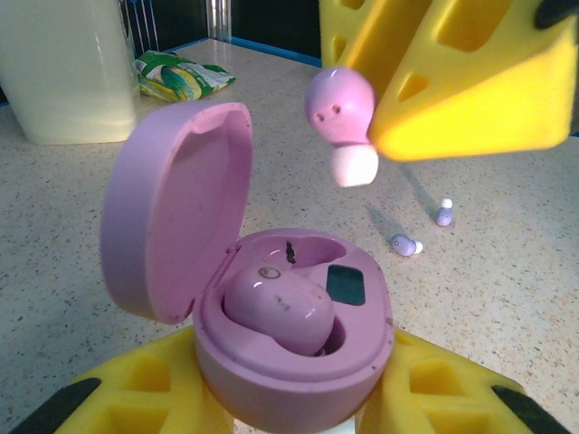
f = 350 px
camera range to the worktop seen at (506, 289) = 28.8 cm.
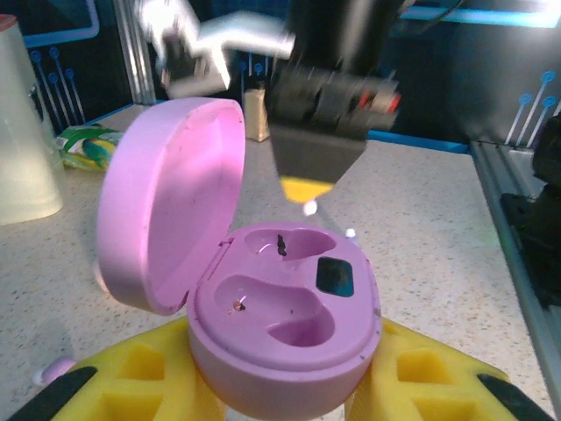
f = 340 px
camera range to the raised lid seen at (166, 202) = 7.2 cm.
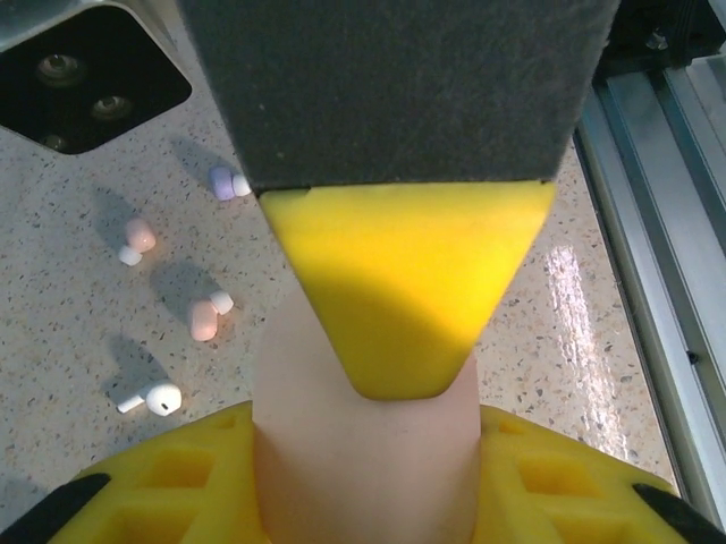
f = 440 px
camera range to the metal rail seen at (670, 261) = 20.0 cm.
